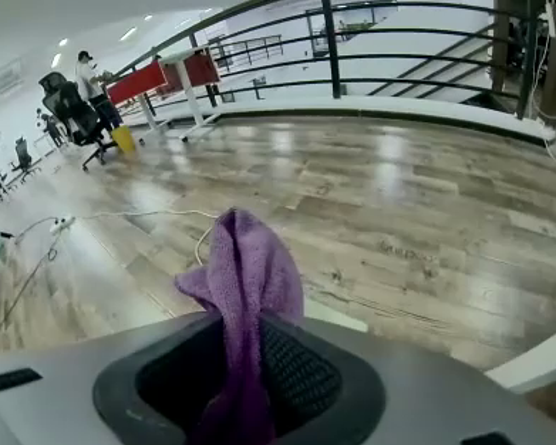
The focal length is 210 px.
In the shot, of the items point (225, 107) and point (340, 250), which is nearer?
point (340, 250)

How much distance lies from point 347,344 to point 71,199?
2411 millimetres

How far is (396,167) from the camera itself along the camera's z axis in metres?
1.00

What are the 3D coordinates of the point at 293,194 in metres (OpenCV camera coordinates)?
(0.073, -0.128, 0.974)

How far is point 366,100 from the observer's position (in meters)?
1.56

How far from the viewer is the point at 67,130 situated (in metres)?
1.60

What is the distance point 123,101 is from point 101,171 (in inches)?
31.64

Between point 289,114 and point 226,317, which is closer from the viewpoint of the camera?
point 226,317

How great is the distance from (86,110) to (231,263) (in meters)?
2.83

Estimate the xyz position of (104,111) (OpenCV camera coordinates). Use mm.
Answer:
(-2057, -1340, 1870)

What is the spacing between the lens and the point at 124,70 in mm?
2313

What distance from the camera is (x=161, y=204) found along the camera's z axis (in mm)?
1113

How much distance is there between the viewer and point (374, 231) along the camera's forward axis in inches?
29.62

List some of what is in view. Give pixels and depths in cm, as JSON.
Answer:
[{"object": "purple cloth", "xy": [241, 326], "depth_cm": 10.4}]

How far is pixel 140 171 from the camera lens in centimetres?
153.3

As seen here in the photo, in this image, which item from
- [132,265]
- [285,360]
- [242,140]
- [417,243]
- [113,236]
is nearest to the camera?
[285,360]

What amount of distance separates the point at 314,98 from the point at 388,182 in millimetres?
1258

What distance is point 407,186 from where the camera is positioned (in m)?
0.88
